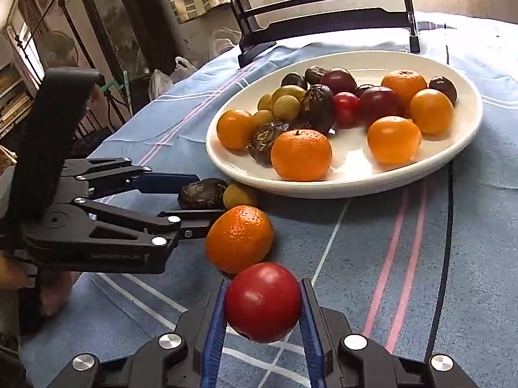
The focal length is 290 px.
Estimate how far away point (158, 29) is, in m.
1.352
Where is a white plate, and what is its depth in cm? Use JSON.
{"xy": [344, 182], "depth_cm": 15.7}
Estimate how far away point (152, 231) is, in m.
0.159
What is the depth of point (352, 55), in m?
0.314
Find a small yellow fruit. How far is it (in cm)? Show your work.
Location: (236, 195)
Opposite edges: (222, 197), (255, 194)
Size in the image = sqrt((255 - 222)**2 + (197 - 194)**2) = 33 px
Physical size ~ 2.5 cm
Depth = focal length * physical size / size in the image = 290 * 2.5 / 33 = 22.0 cm
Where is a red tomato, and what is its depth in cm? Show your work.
Location: (263, 297)
Opposite edges: (231, 282), (296, 321)
Size in the image = sqrt((296 - 231)**2 + (321 - 282)**2) = 76 px
Physical size ~ 3.0 cm
Depth = focal length * physical size / size in the image = 290 * 3.0 / 76 = 11.4 cm
